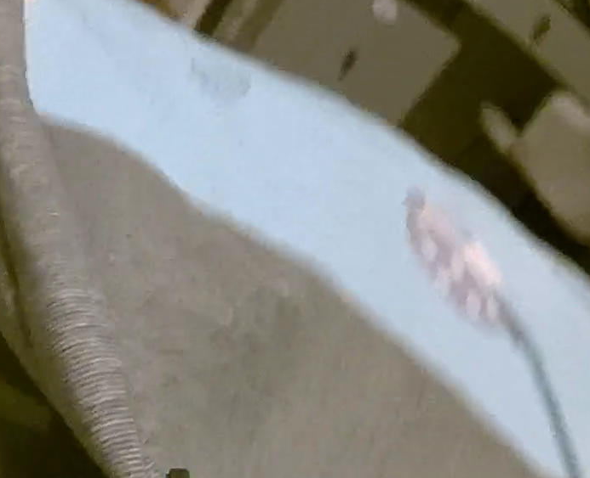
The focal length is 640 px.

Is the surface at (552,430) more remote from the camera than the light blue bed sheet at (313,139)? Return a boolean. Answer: False
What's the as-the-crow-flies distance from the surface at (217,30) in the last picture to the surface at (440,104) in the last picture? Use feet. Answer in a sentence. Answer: It comes to 2.0 ft.
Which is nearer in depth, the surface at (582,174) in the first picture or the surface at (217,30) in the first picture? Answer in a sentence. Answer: The closer one is the surface at (582,174) in the first picture.
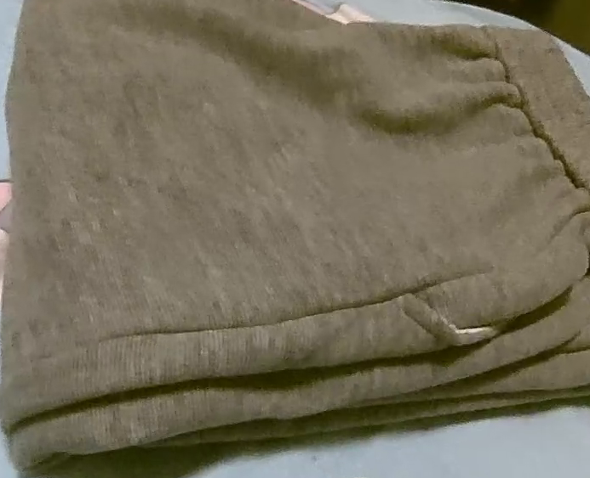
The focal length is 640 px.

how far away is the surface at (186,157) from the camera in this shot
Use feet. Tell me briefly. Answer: About 0.7 ft from the camera.
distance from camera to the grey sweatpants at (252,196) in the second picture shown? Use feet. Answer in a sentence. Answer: The depth is 0.7 ft.
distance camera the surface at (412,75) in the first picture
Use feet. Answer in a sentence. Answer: The surface at (412,75) in the first picture sits about 4.9 ft away.
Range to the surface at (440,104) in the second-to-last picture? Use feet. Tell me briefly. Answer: Somewhere near 5.3 ft.
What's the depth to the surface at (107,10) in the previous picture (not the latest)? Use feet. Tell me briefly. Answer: Looks like 1.6 ft.
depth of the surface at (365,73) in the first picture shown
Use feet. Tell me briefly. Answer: About 4.9 ft.
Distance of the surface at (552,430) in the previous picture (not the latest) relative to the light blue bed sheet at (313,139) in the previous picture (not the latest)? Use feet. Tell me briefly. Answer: approx 1.0 ft
